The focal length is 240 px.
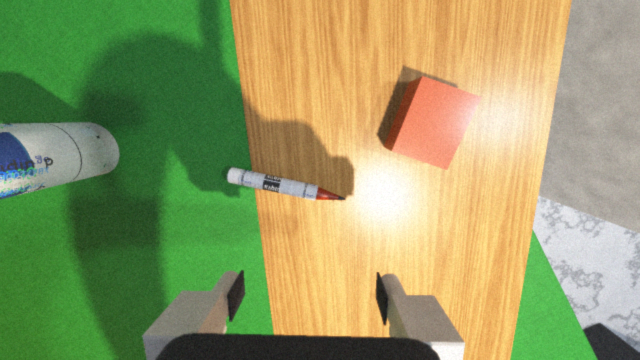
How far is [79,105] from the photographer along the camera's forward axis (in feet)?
0.817

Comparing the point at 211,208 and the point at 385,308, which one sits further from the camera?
the point at 211,208

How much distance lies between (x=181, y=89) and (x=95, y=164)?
11.1 centimetres

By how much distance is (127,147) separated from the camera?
25.8 cm

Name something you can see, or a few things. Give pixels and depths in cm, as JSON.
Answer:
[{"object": "block", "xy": [431, 121], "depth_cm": 20.4}, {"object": "marker", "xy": [280, 185], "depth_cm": 24.2}]

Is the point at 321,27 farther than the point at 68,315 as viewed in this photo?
No

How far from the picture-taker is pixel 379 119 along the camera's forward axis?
0.779ft

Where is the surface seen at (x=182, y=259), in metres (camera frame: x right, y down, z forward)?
(-0.166, 0.096, 0.290)

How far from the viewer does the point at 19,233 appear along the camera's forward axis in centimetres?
29.1

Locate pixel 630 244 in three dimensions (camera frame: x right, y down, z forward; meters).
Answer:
(1.158, 0.241, 0.895)

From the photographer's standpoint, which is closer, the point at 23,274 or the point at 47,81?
the point at 47,81

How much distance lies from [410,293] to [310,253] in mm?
129

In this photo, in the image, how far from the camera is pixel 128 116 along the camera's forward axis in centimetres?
25.0

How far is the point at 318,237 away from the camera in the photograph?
27.2 cm

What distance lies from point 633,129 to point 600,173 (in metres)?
0.149

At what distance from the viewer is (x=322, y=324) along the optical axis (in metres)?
0.302

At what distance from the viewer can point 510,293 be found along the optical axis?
0.279 metres

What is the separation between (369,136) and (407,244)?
12.9 cm
